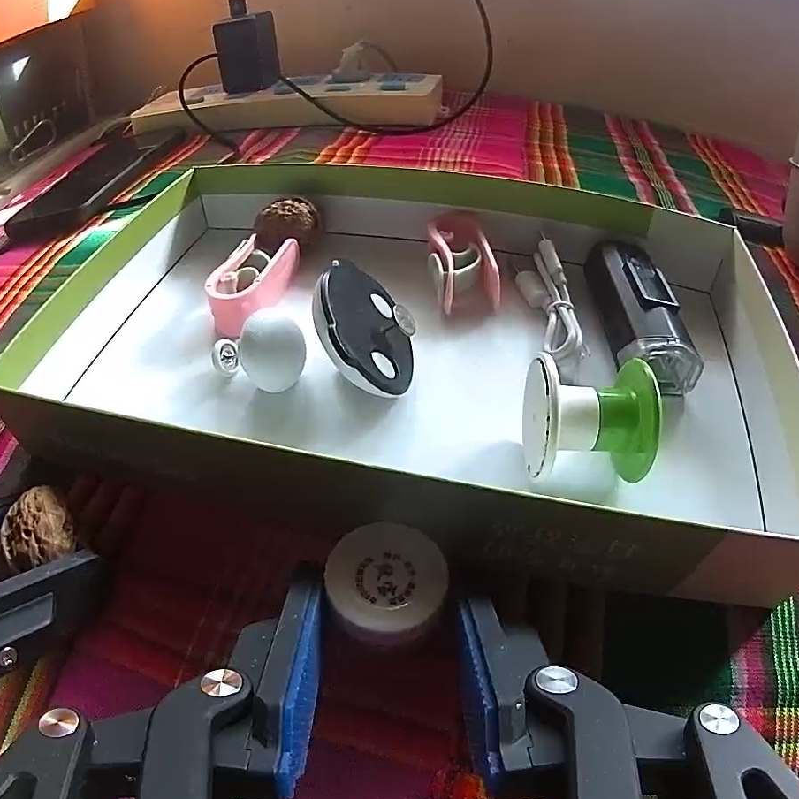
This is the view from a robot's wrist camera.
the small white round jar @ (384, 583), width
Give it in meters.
To fit around the small white round jar @ (384, 583), the fingers should spread 0.026 m.
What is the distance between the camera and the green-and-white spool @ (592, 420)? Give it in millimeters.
The distance between the lens and the green-and-white spool @ (592, 420) is 127 mm.
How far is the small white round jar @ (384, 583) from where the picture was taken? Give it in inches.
The small white round jar @ (384, 583) sits 4.4 in from the camera.
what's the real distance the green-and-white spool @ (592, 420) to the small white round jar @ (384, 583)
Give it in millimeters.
The actual distance between the green-and-white spool @ (592, 420) and the small white round jar @ (384, 583) is close to 64 mm.
